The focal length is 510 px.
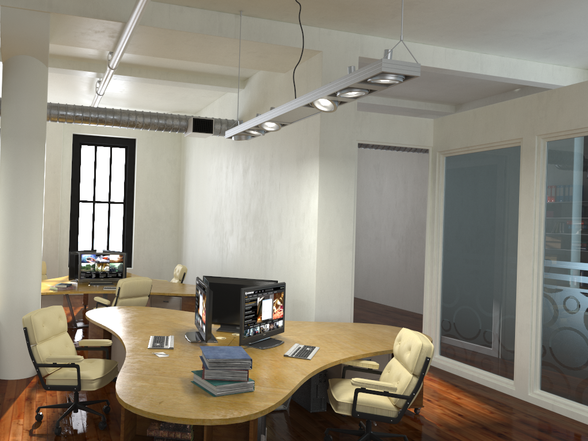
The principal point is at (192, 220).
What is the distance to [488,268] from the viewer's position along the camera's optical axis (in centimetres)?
625

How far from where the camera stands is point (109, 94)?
34.4 ft

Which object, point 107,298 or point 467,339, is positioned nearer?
point 467,339

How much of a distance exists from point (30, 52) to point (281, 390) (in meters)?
4.58

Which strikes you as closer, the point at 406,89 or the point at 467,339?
the point at 467,339

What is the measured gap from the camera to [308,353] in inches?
175

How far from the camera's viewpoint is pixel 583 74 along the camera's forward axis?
791cm

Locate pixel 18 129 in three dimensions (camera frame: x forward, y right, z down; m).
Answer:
(5.82, -1.98, -1.04)

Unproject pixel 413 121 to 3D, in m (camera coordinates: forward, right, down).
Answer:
(7.02, 3.04, -1.37)

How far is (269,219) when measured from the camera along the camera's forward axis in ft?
26.2

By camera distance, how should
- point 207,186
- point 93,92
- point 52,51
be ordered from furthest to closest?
point 207,186 > point 93,92 > point 52,51

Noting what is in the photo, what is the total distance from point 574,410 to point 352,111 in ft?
13.5

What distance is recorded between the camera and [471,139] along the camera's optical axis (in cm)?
648

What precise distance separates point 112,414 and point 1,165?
305 centimetres

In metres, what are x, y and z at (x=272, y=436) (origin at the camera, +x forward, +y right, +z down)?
(4.49, 0.71, 1.90)

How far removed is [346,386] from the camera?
14.1 feet

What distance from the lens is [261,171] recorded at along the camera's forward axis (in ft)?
27.3

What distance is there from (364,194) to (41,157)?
9695mm

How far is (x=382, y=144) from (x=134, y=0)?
147 inches

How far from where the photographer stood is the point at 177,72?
876cm

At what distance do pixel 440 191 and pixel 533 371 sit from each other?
2516 mm

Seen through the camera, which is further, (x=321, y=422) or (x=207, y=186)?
(x=207, y=186)

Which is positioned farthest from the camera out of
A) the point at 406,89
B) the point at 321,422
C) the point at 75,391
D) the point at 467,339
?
the point at 406,89
